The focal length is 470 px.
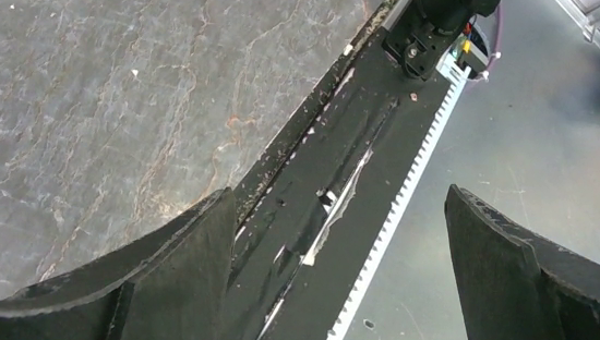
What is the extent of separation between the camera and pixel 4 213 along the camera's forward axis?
33.8 cm

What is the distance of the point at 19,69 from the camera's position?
0.363 metres

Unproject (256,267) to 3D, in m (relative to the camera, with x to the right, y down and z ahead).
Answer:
(-0.034, 0.080, 0.399)

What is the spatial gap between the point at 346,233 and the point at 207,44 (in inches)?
8.47

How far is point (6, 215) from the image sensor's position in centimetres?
33.8

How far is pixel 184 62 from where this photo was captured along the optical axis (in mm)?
420

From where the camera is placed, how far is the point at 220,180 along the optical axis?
40.7cm

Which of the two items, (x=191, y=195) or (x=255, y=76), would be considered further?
(x=255, y=76)

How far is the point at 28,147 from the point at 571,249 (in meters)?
0.593

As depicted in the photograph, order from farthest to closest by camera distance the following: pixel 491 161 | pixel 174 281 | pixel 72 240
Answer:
pixel 491 161, pixel 72 240, pixel 174 281

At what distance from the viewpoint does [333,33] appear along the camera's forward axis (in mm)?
502

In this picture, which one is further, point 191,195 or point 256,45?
point 256,45

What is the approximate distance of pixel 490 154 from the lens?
55.6 centimetres

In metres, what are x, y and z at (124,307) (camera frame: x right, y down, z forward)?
(-0.027, 0.022, 0.078)

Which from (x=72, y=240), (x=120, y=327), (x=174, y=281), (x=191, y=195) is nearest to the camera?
(x=120, y=327)

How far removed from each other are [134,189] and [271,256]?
121 mm

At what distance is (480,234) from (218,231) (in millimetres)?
68

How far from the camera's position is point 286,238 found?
41.7cm

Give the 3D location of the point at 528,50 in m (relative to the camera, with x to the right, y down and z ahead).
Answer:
(0.334, -0.174, 0.650)

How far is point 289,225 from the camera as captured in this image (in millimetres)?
422

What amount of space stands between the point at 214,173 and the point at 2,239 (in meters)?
0.150

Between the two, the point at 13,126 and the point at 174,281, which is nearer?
the point at 174,281

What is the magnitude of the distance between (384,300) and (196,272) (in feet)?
1.170
